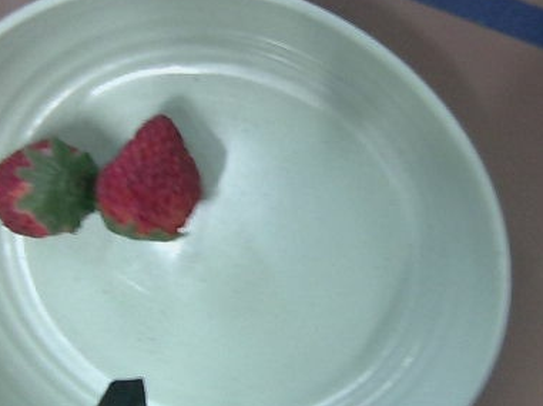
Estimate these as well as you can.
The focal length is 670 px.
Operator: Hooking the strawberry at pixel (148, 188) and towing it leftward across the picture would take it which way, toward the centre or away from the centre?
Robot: away from the centre
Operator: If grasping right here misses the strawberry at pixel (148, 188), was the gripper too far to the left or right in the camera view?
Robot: right
